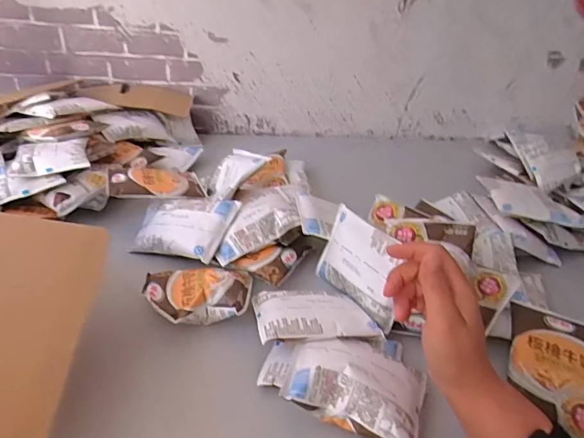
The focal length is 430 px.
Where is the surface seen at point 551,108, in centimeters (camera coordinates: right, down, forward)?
(58.9, -25.2, 97.8)

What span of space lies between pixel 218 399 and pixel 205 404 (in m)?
0.014

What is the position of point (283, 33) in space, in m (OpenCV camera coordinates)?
(-0.018, -0.368, 0.854)

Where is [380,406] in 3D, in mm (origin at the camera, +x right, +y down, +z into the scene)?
(75, 160, 368)

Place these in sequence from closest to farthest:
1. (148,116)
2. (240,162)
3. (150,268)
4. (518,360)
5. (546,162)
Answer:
1. (518,360)
2. (150,268)
3. (240,162)
4. (546,162)
5. (148,116)

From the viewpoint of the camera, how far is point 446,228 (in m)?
0.480

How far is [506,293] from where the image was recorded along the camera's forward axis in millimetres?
477

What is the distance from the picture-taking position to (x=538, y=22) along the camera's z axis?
897 millimetres

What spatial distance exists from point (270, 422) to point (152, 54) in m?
0.714

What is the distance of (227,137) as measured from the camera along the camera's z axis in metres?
0.962

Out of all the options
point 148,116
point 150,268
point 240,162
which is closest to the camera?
point 150,268

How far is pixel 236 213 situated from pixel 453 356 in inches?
12.82

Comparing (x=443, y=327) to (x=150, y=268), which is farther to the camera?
(x=150, y=268)

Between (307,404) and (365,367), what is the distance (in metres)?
0.063

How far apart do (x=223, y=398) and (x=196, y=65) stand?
664 millimetres

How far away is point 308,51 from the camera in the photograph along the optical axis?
2.874 feet

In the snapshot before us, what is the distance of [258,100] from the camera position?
3.019ft

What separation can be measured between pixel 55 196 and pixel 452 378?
53.4 cm

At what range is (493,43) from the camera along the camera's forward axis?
0.899 metres

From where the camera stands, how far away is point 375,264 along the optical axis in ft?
1.564

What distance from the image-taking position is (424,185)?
0.850 meters

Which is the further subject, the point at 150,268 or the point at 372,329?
the point at 150,268
